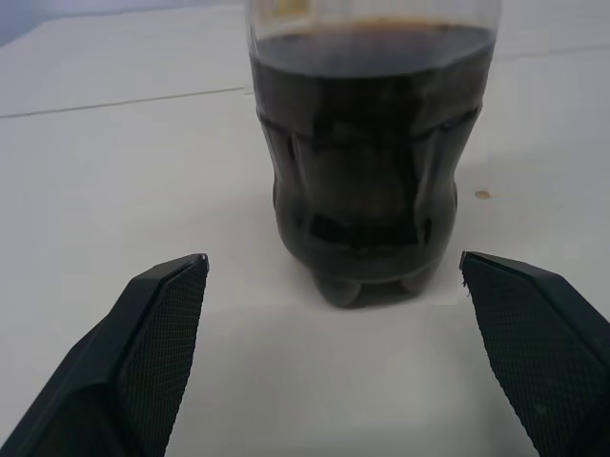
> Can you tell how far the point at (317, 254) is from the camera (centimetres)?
12.7 centimetres from the camera.
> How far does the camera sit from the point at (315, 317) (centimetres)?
Somewhere near 14.3 centimetres.
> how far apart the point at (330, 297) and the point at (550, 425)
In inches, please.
About 3.3 inches, straight-line.
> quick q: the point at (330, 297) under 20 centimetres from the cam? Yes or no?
yes
